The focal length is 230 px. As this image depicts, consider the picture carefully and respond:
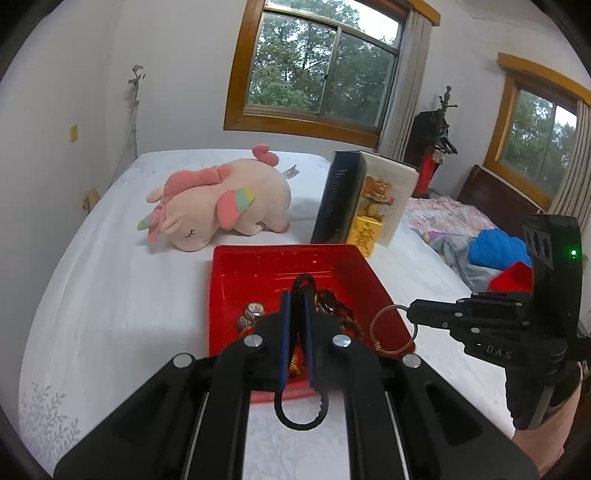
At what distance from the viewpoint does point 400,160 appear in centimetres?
203.3

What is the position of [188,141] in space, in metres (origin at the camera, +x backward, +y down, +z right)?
(-1.488, -0.787, -0.831)

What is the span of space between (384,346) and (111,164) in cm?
199.5

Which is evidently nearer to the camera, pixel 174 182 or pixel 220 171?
pixel 174 182

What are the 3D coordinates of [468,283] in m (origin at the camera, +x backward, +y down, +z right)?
(-0.665, 0.153, 0.648)

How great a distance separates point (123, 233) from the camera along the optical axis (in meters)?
0.414

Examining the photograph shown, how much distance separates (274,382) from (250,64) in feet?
6.194

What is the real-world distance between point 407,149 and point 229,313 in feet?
7.939

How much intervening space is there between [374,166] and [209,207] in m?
0.350

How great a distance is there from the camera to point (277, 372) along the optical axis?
0.067 m

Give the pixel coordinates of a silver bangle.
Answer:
(372, 327)

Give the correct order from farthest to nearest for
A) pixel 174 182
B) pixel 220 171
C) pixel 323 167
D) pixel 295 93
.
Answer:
pixel 295 93
pixel 323 167
pixel 220 171
pixel 174 182

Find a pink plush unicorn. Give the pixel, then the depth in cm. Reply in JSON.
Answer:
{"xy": [222, 206], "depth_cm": 37.0}

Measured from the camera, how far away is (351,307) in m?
0.373

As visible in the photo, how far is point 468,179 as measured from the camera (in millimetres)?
2057

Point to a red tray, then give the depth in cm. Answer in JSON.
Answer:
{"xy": [222, 281], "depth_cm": 37.1}

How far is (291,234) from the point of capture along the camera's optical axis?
52.6 cm

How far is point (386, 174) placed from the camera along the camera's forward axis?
0.456m

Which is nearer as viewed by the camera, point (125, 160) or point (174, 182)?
point (174, 182)

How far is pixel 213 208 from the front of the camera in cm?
37.2

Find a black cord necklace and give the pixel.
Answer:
[301,283]
